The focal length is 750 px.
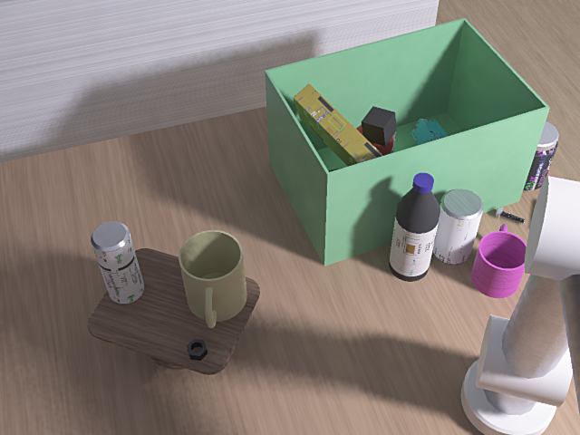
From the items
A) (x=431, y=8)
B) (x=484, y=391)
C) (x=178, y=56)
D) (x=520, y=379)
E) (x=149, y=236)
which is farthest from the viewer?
(x=431, y=8)

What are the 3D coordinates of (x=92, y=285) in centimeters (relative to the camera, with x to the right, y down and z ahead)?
(-32.5, 11.3, 124.0)

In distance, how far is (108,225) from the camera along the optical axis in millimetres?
1039

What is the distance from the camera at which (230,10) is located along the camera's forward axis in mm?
1595

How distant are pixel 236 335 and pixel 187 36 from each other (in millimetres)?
784

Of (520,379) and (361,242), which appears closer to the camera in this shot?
(520,379)

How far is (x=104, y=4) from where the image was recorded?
4.916 feet

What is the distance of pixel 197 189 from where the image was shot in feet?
4.517

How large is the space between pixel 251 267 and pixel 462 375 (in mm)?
381

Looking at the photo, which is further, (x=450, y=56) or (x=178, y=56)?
(x=178, y=56)

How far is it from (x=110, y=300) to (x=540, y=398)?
61.9cm

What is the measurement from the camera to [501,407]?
1.040 meters

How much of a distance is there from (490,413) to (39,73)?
1116mm

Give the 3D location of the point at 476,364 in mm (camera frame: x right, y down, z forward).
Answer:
(271, 214, 1096)

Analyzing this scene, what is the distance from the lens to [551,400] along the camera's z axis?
96.5cm

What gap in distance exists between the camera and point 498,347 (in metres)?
0.965

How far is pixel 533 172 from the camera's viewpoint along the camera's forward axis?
1.320 m
